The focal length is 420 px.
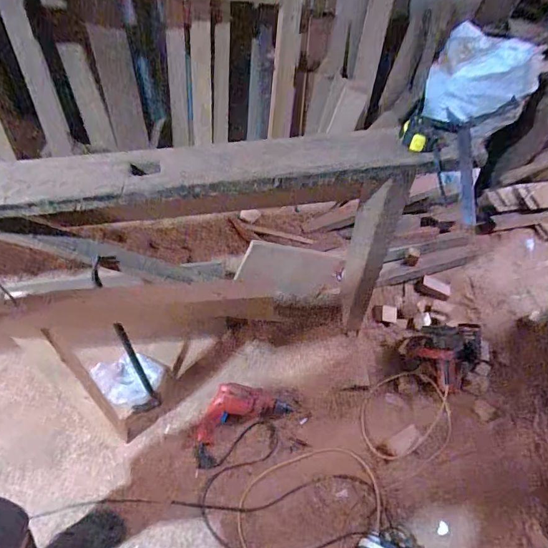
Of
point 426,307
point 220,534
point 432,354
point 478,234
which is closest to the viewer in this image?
point 220,534

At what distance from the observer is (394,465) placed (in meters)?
1.306

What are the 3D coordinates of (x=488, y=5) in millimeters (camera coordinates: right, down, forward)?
(656, -822, 1307)

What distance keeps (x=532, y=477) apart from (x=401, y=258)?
2.698ft

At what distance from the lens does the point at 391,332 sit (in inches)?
58.29

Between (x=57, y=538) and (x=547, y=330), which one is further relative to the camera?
(x=547, y=330)

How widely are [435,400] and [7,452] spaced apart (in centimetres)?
133.2

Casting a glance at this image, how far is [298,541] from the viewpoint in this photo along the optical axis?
119.5cm

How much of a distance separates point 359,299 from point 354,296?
0.017 metres

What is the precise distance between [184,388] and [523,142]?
1.506 metres

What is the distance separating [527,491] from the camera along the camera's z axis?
1284 mm

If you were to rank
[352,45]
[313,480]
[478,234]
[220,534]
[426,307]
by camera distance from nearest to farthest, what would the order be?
[352,45] → [220,534] → [313,480] → [426,307] → [478,234]

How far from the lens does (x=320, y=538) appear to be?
120.4cm

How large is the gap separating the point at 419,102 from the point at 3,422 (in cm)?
161.8

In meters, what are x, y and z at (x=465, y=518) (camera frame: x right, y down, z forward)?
(0.567, 0.724, 1.240)

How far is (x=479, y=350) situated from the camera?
4.549ft

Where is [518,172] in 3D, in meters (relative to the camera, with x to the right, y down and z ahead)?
(1.008, -0.418, 1.754)

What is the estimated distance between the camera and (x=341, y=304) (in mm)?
1325

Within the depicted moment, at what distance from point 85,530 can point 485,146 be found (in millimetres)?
1789

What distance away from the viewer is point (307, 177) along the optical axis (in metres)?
0.836

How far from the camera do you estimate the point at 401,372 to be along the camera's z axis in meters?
1.436

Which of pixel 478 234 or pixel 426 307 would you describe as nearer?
pixel 426 307

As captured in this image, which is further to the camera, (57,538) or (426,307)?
(426,307)
